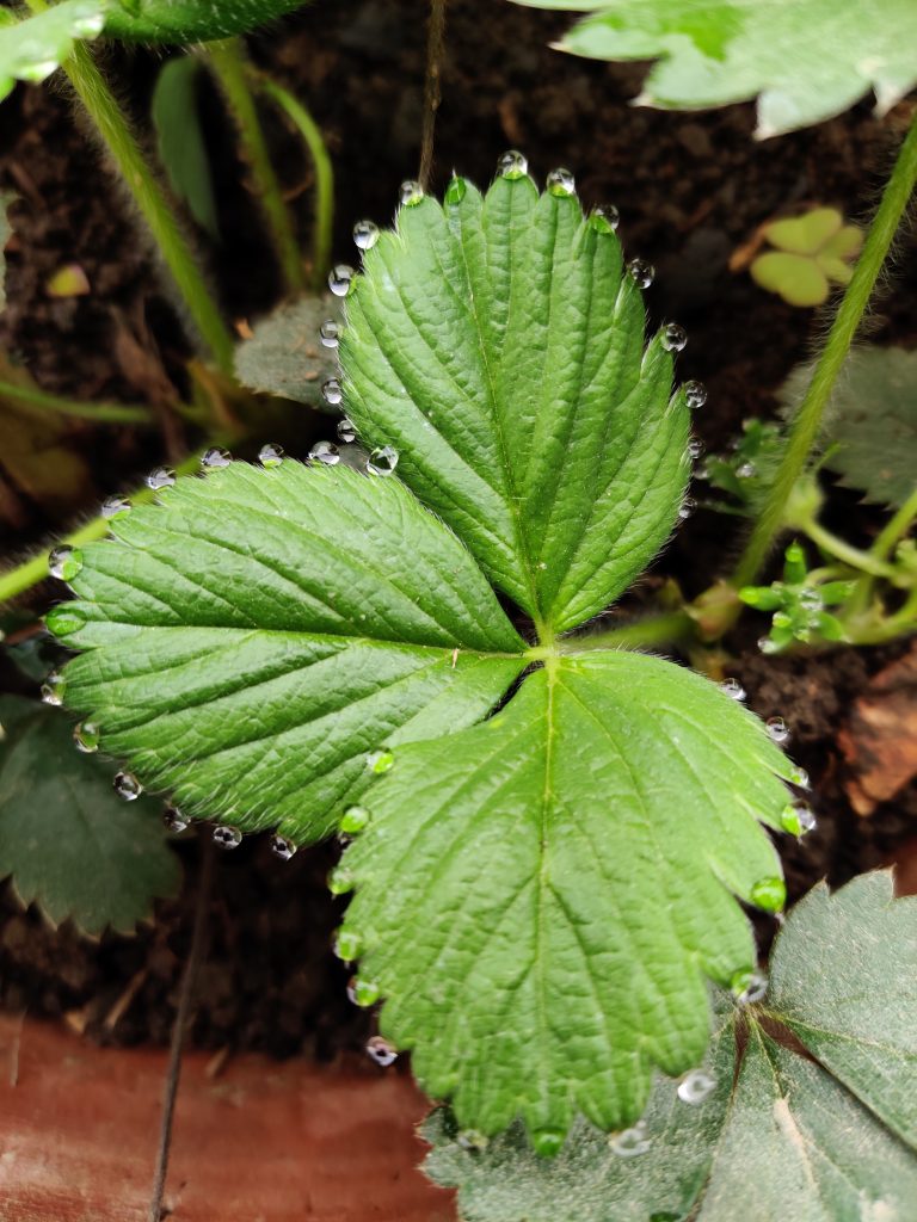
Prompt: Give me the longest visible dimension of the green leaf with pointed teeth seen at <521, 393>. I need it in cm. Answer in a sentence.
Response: It's 4 centimetres long.

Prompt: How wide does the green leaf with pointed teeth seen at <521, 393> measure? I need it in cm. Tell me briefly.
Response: About 3 centimetres, judging by the image.

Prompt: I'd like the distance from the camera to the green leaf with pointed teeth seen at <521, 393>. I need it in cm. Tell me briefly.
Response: Estimated at 15 centimetres.

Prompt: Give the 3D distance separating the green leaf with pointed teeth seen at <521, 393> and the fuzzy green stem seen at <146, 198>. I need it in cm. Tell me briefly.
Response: Around 5 centimetres, point to point.

